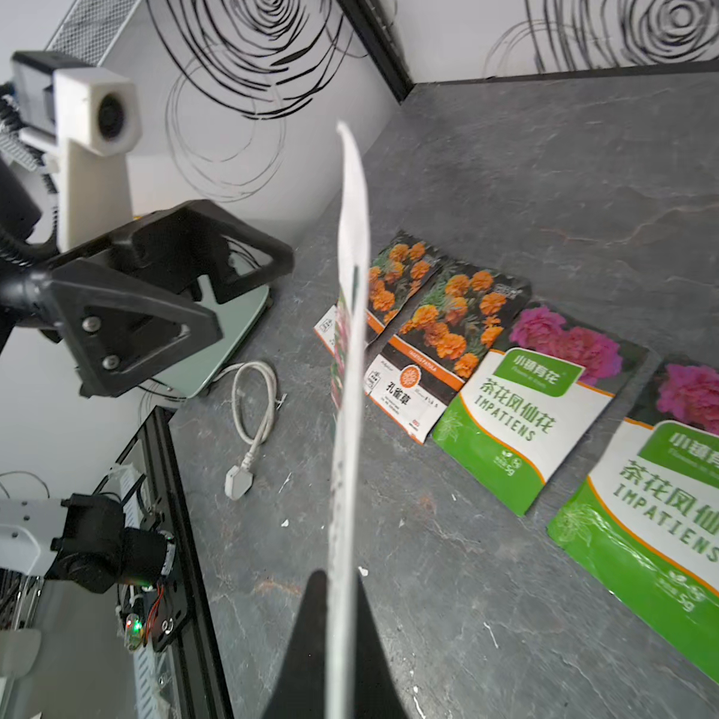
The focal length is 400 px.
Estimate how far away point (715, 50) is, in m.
0.377
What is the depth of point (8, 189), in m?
0.239
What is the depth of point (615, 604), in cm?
24.7
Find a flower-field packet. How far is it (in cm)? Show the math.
Pixel: (550, 375)
Edge pixels: (473, 474), (589, 325)
Span in the image = √((589 − 473)² + (474 − 325)²) = 189 px
True span ≈ 14.6 cm
Depth = focal length × true span / span in the image = 400 × 14.6 / 189 = 30.9 cm
